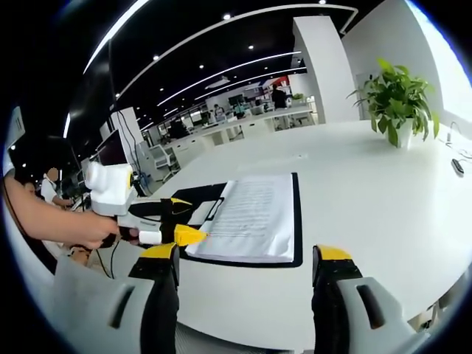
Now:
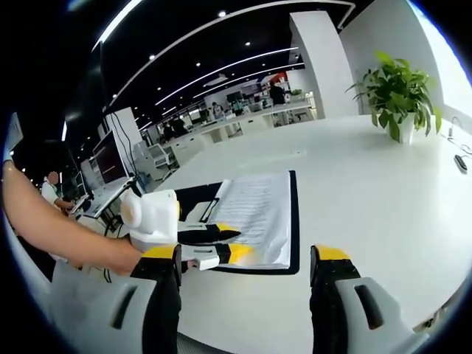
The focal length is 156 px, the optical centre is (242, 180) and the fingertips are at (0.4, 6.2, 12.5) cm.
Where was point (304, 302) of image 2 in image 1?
[307, 298]
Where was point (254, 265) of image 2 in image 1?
[259, 258]
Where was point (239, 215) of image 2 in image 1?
[243, 213]
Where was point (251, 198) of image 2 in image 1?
[254, 198]
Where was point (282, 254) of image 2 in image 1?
[286, 248]
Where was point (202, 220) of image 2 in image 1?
[208, 218]
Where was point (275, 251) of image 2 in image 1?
[278, 246]
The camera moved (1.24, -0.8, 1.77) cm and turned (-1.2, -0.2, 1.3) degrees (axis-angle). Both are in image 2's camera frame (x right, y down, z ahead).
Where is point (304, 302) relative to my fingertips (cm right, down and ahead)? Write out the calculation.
Match in image 1: (307, 298)
Lens distortion: too large to triangulate
Estimated depth ≈ 14.4 cm
Right of the camera ≈ 8.1 cm
Down from the camera ≈ 15.8 cm
Offset = (right, down, depth) − fingertips = (8.1, 15.8, 14.4) − (0.4, 6.2, 12.5) = (7.7, 9.6, 1.9) cm
Would closing now pinch that exact spot? no
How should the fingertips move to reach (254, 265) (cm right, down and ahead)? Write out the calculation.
Match in image 1: (259, 258)
Lens distortion: too large to triangulate
Estimated depth ≈ 21.6 cm
Right of the camera ≈ 1.9 cm
Down from the camera ≈ 13.2 cm
Offset = (right, down, depth) − fingertips = (1.9, 13.2, 21.6) − (0.4, 6.2, 12.5) = (1.5, 7.0, 9.1) cm
Would closing now pinch that exact spot? no
